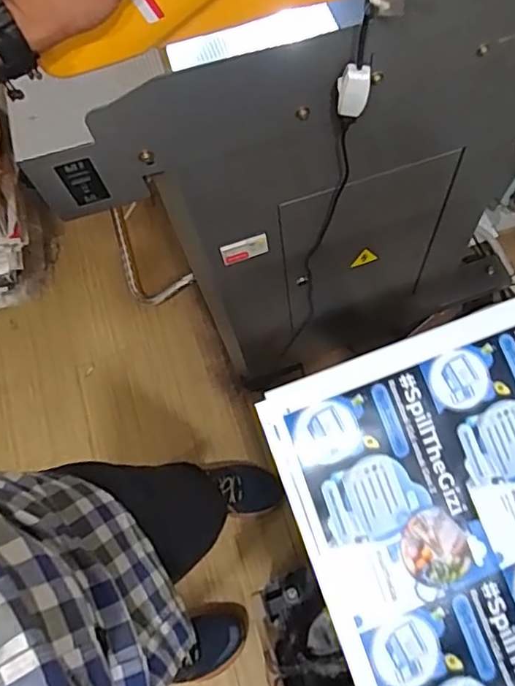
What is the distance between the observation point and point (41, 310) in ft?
5.063

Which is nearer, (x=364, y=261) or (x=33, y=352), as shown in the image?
(x=364, y=261)

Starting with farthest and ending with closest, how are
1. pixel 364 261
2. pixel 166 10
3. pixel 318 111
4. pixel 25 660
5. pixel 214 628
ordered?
pixel 214 628
pixel 364 261
pixel 318 111
pixel 166 10
pixel 25 660

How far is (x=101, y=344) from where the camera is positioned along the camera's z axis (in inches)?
59.61

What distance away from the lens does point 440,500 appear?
0.599 m

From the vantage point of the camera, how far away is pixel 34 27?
0.371 m

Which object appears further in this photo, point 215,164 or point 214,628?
point 214,628

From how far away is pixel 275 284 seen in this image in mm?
914

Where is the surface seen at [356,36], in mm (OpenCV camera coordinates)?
(87, -274, 482)

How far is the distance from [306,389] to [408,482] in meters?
0.138

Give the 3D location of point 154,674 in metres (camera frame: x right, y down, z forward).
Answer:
(-0.073, 0.240, 0.480)

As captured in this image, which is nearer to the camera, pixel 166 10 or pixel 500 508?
pixel 166 10

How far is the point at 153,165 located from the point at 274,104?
13.4 cm

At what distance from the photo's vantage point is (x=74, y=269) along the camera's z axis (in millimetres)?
1556

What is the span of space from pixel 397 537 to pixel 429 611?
0.072m

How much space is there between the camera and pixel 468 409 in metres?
0.606

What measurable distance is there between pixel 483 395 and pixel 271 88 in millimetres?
380

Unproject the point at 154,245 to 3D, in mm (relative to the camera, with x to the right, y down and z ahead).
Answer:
(-261, -257, 1504)

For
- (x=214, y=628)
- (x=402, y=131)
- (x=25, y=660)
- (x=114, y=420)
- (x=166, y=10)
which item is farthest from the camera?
(x=114, y=420)

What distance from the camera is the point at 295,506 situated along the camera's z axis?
60.2 centimetres

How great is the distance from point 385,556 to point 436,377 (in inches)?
7.13

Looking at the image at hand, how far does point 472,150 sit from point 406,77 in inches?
8.92

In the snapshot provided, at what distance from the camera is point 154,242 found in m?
1.503
